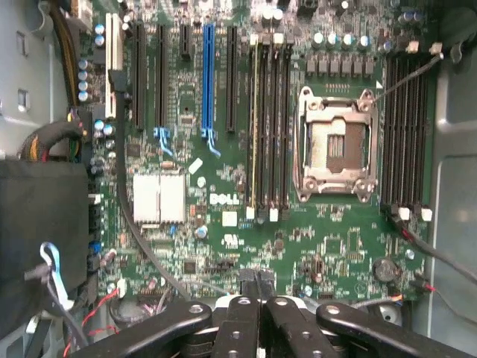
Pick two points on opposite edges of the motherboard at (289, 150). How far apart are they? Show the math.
Real size ≈ 31.1 cm
Edges: (92, 150), (430, 150)
Size in the image = 430 − 92 = 338 px
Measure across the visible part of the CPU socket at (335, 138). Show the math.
Real size ≈ 8.5 cm
Edges: (335, 193), (336, 97)
Size in the image = √((336 − 335)² + (193 − 97)²) = 96 px
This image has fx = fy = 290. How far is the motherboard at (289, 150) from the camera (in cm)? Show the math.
Distance = focal length × real size / size in the image = 290 × 31.1 / 338 = 26.7 cm
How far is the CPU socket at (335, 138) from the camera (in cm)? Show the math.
Distance = focal length × real size / size in the image = 290 × 8.5 / 96 = 25.7 cm
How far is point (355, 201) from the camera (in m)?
0.272
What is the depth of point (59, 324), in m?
0.235
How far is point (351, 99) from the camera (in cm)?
26.2
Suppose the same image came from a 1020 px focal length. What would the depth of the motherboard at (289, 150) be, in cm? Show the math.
Distance = focal length × real size / size in the image = 1020 × 31.1 / 338 = 93.9 cm
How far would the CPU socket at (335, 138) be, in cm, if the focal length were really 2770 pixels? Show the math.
Distance = focal length × real size / size in the image = 2770 × 8.5 / 96 = 245.3 cm
